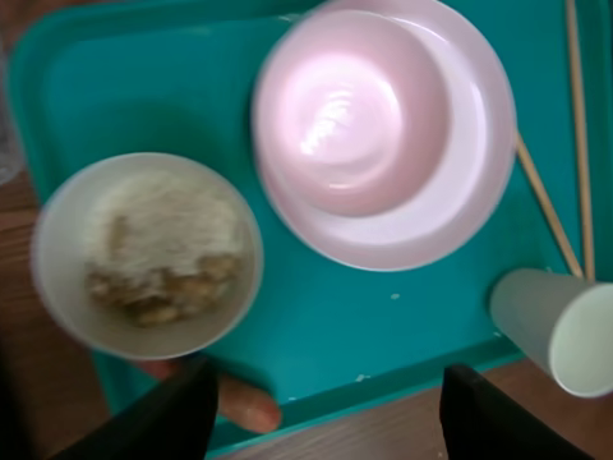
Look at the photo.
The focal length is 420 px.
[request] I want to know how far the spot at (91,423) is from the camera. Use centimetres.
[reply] 29.6cm
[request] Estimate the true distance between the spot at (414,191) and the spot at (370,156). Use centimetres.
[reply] 4.7cm
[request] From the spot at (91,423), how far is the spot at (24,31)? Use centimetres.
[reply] 25.2cm
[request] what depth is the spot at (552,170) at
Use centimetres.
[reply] 32.4cm
